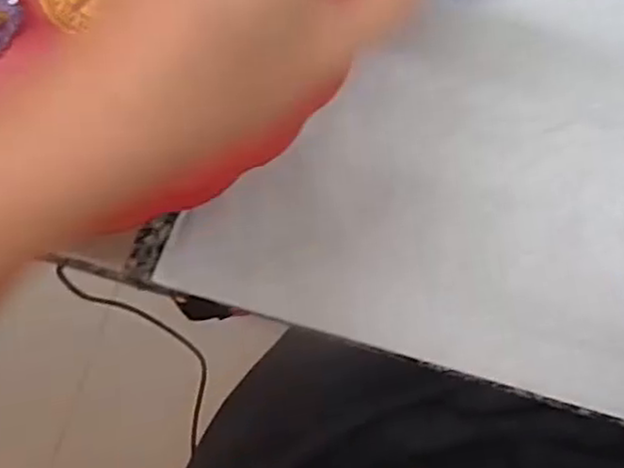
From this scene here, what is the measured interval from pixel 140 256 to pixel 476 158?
15.2 centimetres

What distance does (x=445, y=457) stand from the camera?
1.189ft

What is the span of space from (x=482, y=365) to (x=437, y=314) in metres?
0.029

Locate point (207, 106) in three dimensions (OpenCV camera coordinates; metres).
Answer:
(-0.024, -0.031, 0.166)

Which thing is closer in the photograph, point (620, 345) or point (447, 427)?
point (620, 345)

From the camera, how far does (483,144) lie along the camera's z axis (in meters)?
0.290

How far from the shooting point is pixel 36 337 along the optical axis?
1.045 m

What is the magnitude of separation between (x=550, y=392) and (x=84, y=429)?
0.955 meters

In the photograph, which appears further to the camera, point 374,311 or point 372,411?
point 372,411

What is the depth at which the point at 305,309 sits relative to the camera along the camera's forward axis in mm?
300

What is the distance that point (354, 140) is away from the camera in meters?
0.298

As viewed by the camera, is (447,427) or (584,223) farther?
(447,427)

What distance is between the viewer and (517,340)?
285 millimetres

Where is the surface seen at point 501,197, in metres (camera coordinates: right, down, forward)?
(0.085, -0.016, 0.290)

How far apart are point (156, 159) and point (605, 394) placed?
21.5cm

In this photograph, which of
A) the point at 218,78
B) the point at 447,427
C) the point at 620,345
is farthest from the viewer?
the point at 447,427

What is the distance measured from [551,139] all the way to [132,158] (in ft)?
0.637

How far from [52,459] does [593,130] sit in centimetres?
101.5

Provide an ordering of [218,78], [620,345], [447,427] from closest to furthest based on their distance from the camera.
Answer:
[218,78] < [620,345] < [447,427]

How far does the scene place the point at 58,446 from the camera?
109.9 cm

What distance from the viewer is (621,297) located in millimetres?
282

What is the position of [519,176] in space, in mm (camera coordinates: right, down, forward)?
(94, -26, 290)

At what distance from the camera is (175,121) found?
6.53 inches
